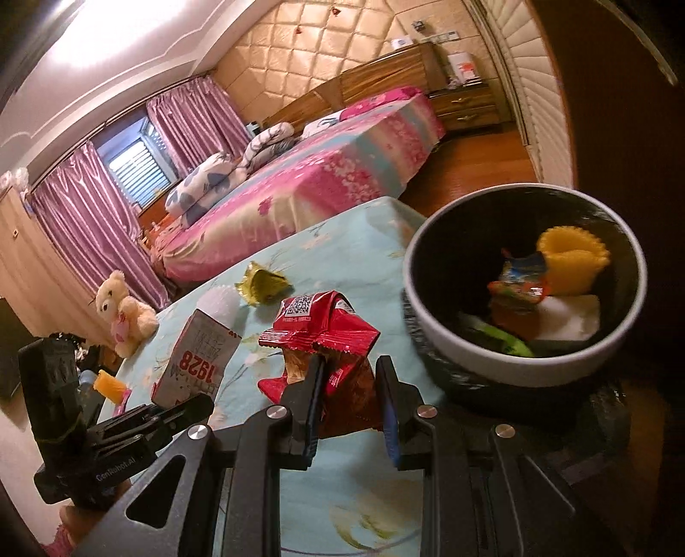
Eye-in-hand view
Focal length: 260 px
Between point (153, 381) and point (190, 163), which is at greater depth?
Point (190, 163)
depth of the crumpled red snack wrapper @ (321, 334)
About 119 millimetres
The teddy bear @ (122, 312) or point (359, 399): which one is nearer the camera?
Point (359, 399)
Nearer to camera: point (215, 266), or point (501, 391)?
Point (501, 391)
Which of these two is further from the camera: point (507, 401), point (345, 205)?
Point (345, 205)
